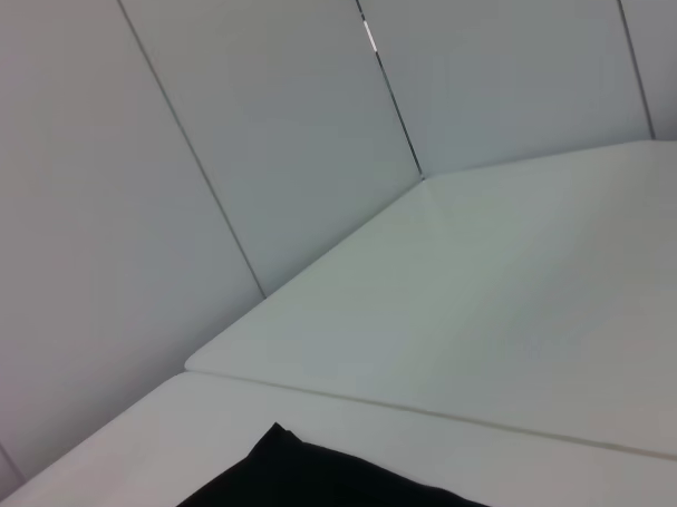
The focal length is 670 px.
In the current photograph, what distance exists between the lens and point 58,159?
32.96 inches

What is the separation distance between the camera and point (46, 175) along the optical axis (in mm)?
828

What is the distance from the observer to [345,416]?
61.2 cm

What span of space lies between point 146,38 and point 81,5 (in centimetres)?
8.7

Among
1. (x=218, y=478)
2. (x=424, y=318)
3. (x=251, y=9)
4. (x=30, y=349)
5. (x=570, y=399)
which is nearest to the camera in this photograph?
(x=570, y=399)

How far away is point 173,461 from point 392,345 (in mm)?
244

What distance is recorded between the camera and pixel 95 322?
871 mm

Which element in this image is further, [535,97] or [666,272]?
[535,97]

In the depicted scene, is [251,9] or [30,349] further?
[251,9]

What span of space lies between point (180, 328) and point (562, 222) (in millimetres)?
525

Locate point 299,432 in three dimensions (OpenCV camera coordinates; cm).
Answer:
(-3.6, 16.4, 61.8)

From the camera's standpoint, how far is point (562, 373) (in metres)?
0.538

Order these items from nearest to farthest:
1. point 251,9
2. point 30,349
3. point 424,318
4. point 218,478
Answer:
point 218,478 → point 424,318 → point 30,349 → point 251,9

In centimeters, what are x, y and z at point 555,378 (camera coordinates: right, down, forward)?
(17.2, 9.9, 53.7)

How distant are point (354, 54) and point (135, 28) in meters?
0.373

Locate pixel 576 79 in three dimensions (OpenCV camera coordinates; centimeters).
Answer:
(33.6, -24.6, 96.2)

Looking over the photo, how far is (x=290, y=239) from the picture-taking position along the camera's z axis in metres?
1.058

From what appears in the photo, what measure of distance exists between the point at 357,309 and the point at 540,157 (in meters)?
0.442

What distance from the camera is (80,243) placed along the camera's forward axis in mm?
856

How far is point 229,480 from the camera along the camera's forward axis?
0.568m

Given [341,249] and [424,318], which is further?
[341,249]

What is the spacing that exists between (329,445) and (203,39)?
623 mm

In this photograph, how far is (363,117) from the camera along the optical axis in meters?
1.142
